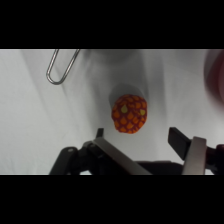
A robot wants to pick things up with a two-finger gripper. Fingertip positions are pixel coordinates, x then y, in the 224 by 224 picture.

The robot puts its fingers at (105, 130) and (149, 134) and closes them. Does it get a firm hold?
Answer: No

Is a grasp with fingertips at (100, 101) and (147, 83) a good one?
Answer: No

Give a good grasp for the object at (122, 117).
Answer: [[108, 119], [153, 104]]

